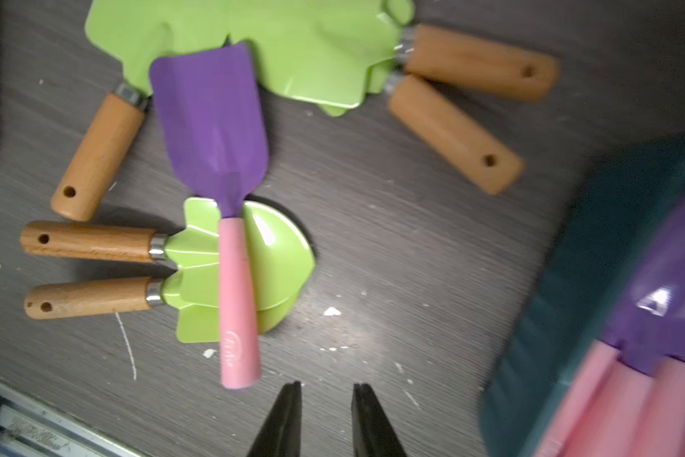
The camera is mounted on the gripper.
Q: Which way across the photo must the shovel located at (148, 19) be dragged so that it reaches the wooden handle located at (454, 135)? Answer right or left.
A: right
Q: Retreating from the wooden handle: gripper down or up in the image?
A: down
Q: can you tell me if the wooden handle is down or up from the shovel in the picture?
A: down
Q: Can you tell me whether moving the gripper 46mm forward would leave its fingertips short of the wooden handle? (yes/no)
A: yes
